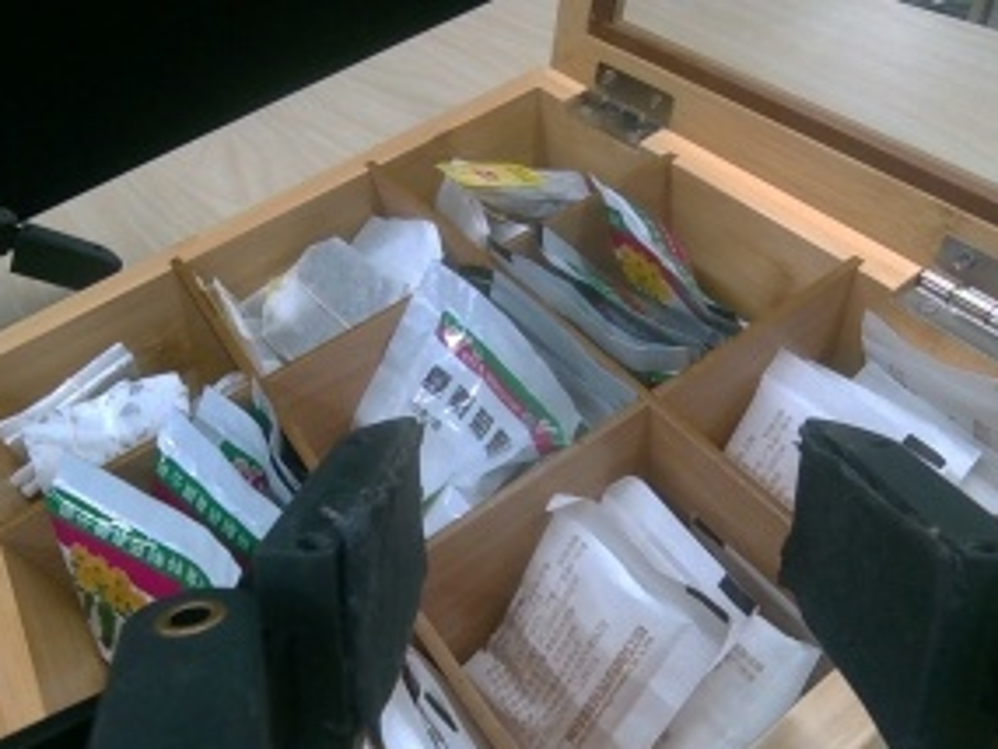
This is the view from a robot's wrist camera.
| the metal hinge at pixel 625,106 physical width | 2.0 cm |
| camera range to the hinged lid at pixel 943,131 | 35.0 cm |
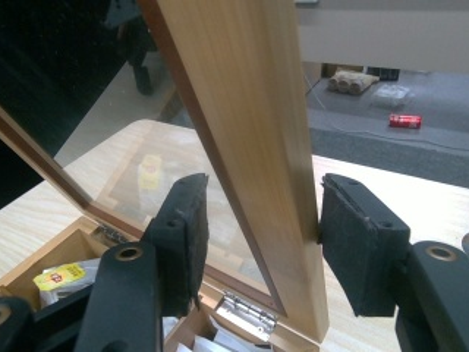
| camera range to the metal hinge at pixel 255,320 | 19.6 cm |
